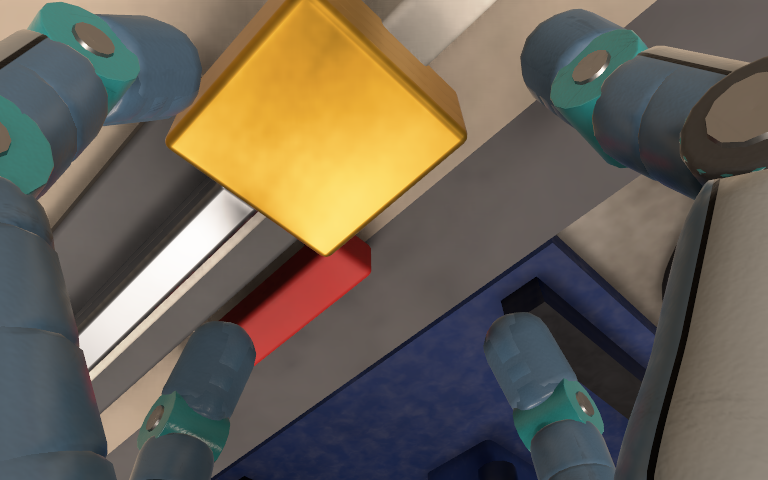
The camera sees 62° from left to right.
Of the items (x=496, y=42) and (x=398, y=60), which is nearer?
(x=398, y=60)

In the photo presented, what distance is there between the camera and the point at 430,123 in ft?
0.422

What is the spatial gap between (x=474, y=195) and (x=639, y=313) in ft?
4.907

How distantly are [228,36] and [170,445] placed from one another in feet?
0.306

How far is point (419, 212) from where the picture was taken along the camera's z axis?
0.188 m

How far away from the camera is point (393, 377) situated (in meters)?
1.595

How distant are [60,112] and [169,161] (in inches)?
3.62

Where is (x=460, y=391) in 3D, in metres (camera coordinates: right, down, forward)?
(0.194, 0.385, 1.636)

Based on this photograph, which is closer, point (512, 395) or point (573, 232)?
point (512, 395)

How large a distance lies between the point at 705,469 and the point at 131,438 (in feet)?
0.810

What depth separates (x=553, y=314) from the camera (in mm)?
1361

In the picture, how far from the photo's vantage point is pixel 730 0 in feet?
0.500

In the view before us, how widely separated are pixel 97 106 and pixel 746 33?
150 mm

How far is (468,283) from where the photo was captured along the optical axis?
0.206 meters

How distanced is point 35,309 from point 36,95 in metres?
0.028

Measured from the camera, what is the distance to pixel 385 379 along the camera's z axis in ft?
5.244

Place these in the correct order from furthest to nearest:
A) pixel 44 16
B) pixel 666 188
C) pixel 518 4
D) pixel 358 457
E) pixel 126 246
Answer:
pixel 358 457 > pixel 666 188 > pixel 126 246 > pixel 518 4 > pixel 44 16

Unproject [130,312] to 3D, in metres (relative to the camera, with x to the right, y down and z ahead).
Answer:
(-0.068, 0.019, 0.172)

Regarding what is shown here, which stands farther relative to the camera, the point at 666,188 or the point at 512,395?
the point at 666,188

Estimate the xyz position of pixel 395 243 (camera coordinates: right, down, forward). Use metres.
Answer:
(0.003, 0.001, 0.195)

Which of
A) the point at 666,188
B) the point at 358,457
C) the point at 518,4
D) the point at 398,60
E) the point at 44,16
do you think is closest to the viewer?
the point at 44,16

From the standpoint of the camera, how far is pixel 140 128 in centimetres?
15.7

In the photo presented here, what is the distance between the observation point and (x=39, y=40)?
7.6cm
